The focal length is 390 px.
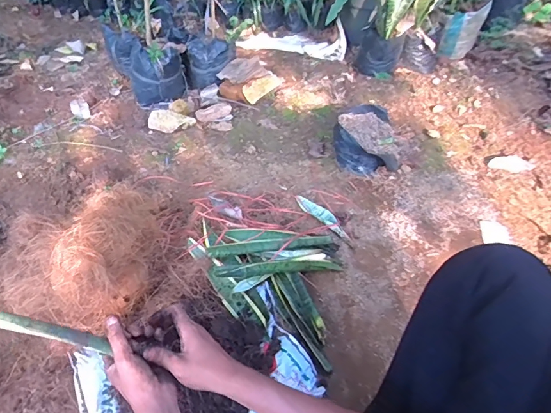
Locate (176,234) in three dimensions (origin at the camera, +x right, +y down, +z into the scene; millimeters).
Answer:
(-234, 65, 902)

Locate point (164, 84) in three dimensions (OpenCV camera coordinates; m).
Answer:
(-0.372, -0.409, 1.269)

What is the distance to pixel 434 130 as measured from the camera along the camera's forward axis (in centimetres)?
123.5

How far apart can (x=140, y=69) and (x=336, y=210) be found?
2.645ft

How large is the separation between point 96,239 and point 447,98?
116.2 centimetres

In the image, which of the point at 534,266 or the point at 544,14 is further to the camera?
the point at 544,14

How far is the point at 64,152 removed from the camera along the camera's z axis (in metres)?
1.183

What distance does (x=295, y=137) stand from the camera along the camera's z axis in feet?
4.074

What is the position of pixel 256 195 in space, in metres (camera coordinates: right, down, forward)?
(-0.053, -0.028, 1.025)

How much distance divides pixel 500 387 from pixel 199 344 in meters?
0.336

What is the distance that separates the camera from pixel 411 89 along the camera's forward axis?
140.1 cm

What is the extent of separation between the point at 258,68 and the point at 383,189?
584 millimetres

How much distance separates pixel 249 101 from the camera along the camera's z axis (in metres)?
1.333

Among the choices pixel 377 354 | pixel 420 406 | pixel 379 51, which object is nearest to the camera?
pixel 420 406

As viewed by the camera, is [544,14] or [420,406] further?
[544,14]

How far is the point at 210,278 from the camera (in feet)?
2.764

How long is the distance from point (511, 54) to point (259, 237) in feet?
3.859

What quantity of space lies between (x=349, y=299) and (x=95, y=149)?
886 mm

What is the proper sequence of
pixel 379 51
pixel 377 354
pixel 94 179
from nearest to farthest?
pixel 377 354, pixel 94 179, pixel 379 51

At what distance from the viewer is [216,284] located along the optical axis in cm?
83.4

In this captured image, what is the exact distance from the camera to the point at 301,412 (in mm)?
456

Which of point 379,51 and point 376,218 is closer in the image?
point 376,218

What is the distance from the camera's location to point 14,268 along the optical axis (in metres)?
0.764
